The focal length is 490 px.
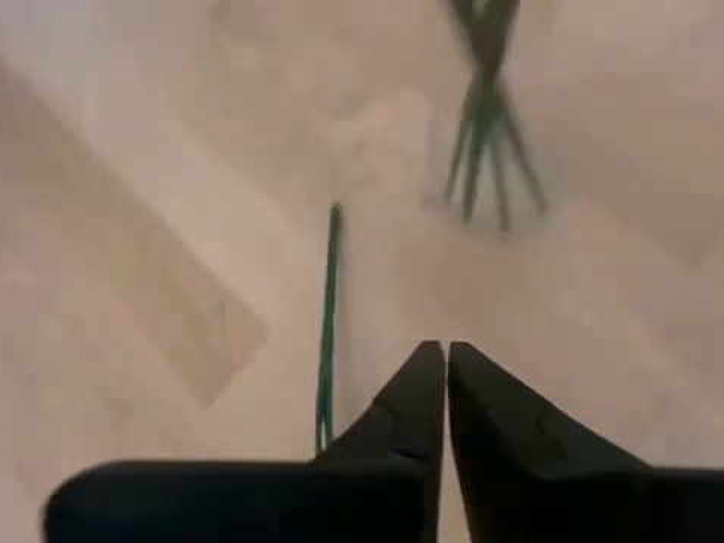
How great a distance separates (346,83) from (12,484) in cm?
26.7

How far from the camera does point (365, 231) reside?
241 millimetres

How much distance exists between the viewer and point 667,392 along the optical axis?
0.601 feet

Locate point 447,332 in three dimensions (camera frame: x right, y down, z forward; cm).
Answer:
(3.8, 2.7, 21.6)

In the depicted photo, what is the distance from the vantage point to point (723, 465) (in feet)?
0.562

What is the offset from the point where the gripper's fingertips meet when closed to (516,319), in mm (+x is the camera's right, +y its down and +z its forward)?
(48, 2, 101)

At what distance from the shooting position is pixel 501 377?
0.084 m

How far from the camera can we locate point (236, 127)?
0.282 meters

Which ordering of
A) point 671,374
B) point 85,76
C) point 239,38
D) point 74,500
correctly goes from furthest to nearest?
point 85,76 → point 239,38 → point 671,374 → point 74,500

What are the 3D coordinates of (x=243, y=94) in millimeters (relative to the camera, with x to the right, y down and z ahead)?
(-68, -102, 287)

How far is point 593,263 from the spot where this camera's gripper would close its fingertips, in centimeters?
12.9

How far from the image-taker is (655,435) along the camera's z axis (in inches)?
7.12

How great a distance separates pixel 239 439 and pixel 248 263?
8.6cm

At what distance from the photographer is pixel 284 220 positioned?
0.256 metres

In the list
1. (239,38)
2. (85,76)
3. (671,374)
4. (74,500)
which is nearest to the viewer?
(74,500)

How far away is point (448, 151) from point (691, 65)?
0.120m

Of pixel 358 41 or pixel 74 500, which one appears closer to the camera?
pixel 74 500

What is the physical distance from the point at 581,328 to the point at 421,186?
100mm

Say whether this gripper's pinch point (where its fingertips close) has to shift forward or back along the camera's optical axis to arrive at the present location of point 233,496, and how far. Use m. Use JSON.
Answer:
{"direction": "back", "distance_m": 0.072}

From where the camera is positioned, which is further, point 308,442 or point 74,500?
point 308,442

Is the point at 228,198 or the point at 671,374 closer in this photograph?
the point at 671,374

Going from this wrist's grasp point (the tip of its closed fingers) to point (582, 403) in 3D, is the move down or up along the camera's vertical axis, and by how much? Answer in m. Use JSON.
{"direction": "down", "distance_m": 0.035}

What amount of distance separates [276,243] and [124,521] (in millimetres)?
220

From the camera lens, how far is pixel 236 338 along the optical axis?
0.244m

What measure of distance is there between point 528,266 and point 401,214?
0.065m

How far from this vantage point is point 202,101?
0.965ft

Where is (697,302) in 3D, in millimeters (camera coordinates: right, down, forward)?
(138, 13, 189)
